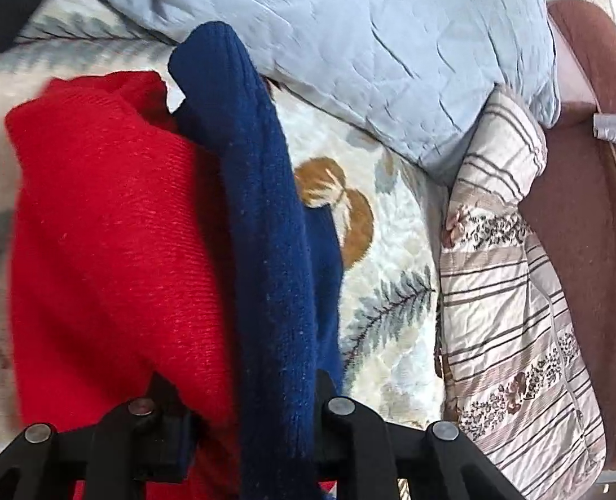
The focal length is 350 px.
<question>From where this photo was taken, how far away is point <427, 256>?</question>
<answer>429 millimeters.</answer>
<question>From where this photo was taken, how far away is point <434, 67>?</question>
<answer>327 millimeters.</answer>
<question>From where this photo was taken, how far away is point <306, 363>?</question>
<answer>83 millimeters.</answer>
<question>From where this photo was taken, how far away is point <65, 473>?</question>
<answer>54 millimeters.</answer>
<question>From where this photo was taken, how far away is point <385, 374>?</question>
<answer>345 millimeters.</answer>
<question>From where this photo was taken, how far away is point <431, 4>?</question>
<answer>267 millimeters.</answer>
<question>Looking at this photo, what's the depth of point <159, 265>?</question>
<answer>86 millimeters.</answer>
